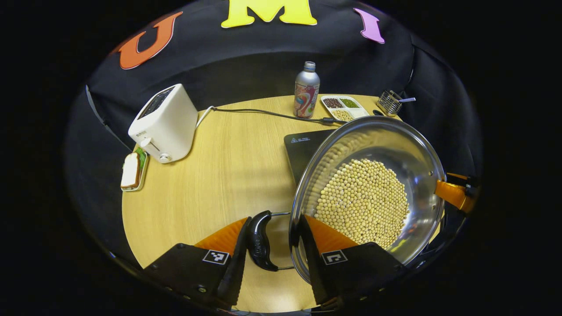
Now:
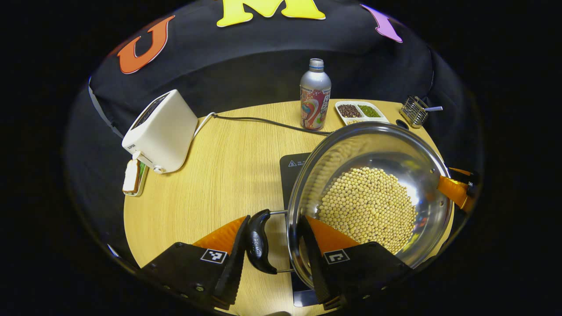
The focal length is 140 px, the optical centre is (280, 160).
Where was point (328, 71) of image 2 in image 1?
[317, 71]
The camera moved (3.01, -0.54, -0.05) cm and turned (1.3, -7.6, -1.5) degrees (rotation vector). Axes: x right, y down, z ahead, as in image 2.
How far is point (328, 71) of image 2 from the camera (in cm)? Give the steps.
Same point in image 1: (317, 71)
Lens distortion: too large to triangulate
Estimated depth ≈ 35.2 cm
